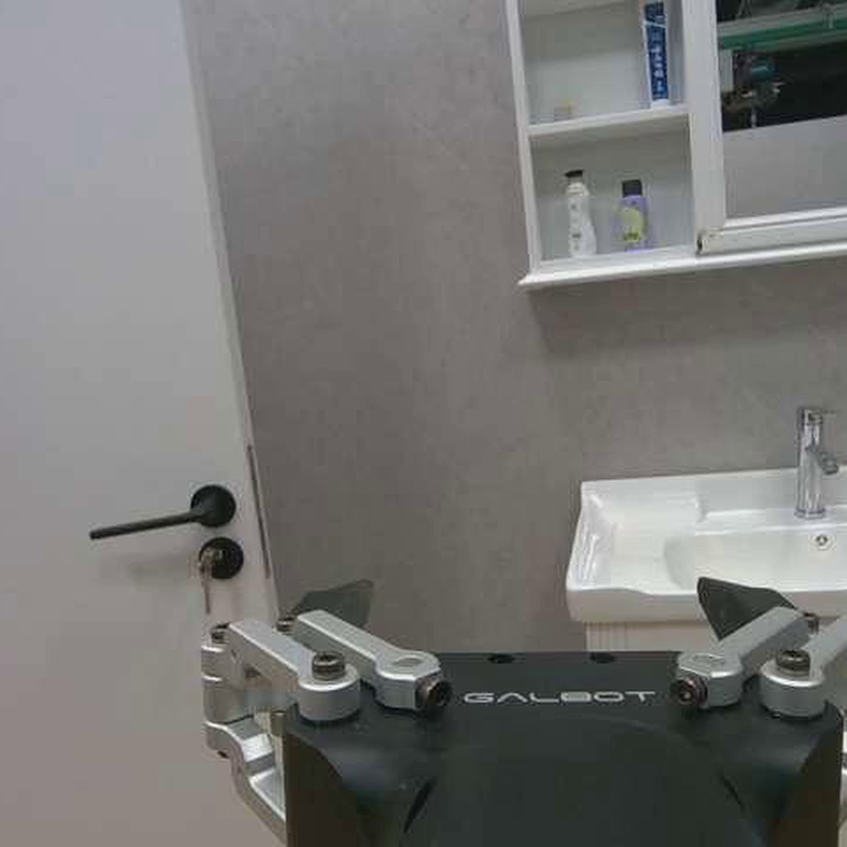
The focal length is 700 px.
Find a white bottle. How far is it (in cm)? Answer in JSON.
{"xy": [581, 233], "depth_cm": 117.3}
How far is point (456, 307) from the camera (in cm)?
130.7
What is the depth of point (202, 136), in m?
0.715
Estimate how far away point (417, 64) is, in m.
1.243
